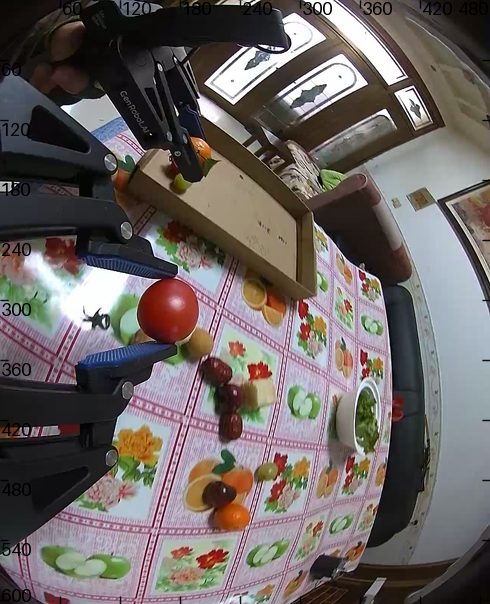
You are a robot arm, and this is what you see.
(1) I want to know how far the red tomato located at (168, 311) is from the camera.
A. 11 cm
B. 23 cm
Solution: A. 11 cm
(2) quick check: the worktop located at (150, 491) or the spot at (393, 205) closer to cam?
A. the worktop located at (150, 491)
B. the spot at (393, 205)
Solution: A. the worktop located at (150, 491)
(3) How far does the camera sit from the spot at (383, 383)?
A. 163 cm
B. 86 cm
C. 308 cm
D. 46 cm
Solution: D. 46 cm
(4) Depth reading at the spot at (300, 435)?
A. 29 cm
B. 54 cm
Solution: A. 29 cm
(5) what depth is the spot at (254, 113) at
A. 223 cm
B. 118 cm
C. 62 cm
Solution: A. 223 cm
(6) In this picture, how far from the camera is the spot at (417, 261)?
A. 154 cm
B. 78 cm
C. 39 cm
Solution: A. 154 cm
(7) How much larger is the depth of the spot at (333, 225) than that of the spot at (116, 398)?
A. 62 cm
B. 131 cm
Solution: B. 131 cm
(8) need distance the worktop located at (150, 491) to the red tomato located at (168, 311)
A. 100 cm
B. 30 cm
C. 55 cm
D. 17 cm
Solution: D. 17 cm
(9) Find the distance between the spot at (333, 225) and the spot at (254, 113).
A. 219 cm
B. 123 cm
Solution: A. 219 cm
